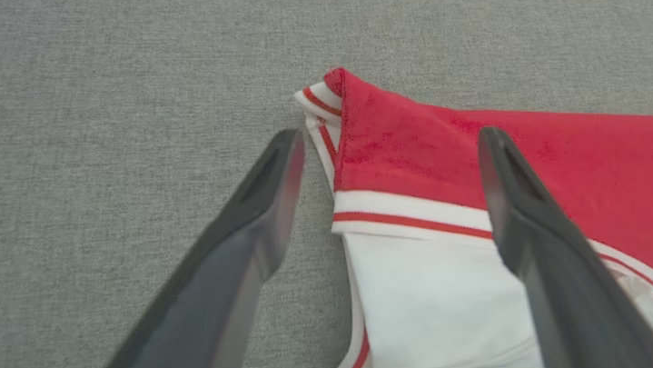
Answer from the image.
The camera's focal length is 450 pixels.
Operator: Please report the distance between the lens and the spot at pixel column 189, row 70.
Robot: Maybe 21.9 centimetres.
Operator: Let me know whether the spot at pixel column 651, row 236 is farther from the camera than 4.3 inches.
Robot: yes
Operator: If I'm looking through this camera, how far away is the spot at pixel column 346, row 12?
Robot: About 24.0 centimetres.
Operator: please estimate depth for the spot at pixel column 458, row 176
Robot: 19.3 centimetres from the camera.
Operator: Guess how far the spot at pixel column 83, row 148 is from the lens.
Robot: Roughly 20.2 centimetres.
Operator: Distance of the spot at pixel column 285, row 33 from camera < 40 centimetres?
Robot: yes
